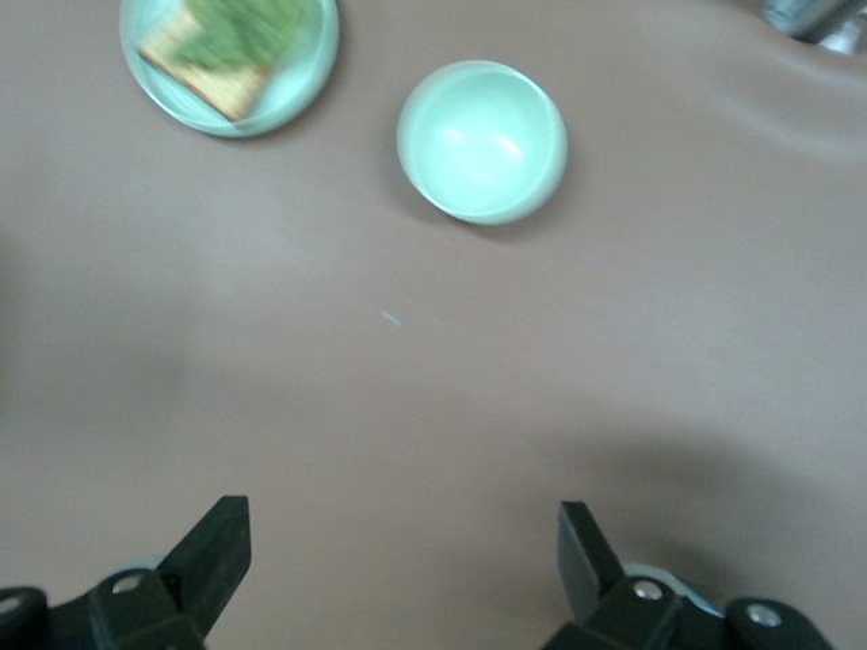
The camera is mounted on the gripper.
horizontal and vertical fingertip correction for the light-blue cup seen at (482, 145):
Right 0.052 m, then up 0.205 m
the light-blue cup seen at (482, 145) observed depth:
0.487 m
